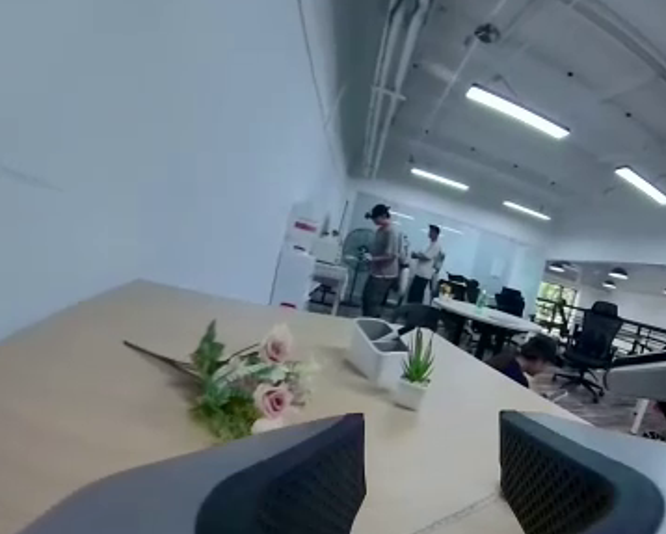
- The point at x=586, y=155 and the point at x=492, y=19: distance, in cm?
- Around 287.4 cm.
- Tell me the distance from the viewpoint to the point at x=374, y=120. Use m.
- Around 3.627 m.
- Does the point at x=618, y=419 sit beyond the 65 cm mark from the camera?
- Yes.
